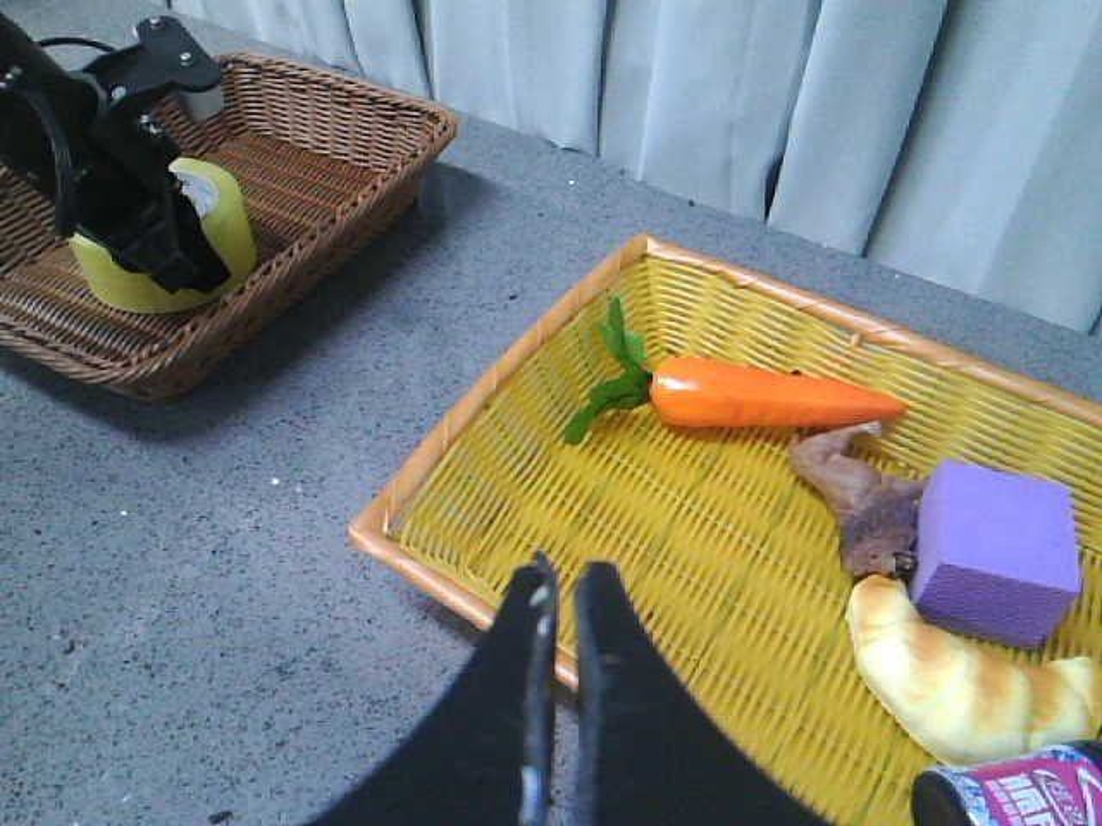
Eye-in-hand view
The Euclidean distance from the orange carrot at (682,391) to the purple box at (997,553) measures 17.6 centimetres.
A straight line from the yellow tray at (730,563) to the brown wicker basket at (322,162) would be 46.9 centimetres long.
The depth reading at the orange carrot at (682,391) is 48.0 centimetres.
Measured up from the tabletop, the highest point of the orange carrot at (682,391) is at 4.9 centimetres.
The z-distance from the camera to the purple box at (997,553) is 38.4 centimetres.
